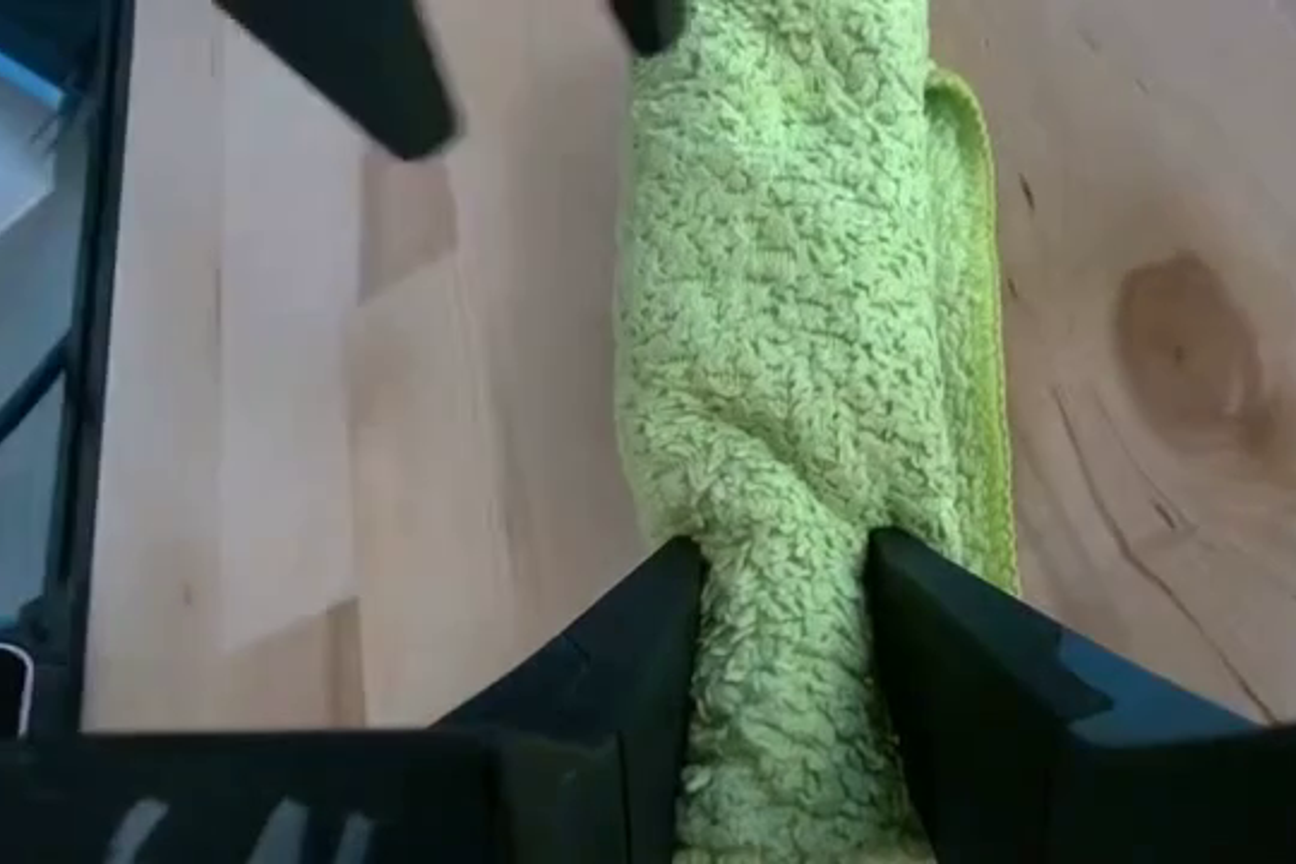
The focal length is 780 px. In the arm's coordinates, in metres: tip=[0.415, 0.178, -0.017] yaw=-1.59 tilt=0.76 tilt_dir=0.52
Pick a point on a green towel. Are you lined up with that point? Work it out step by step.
Green towel: pixel (814, 433)
Going straight down, the gripper lands at: (796, 566)
Offset right in the image ≈ 0.007 m
Offset up in the image ≈ 0.016 m
Image right, in the arm's axes = (cos(yaw), sin(yaw)) = (cos(-1.59), sin(-1.59)) = (-0.019, -1.000)
Image up, in the arm's axes = (-sin(yaw), cos(yaw)) = (1.000, -0.019)
Move = offset right × image right + offset up × image up = 0.007 × (-0.019, -1.000) + 0.016 × (1.000, -0.019) = (0.016, -0.007) m
Target = tip + move = (0.415, 0.178) + (0.016, -0.007) = (0.431, 0.171) m
Length of the move = √(0.016² + (-0.007)²) = 0.017 m
Lined up (within 0.02 m)? 0.017 < 0.02, so yes
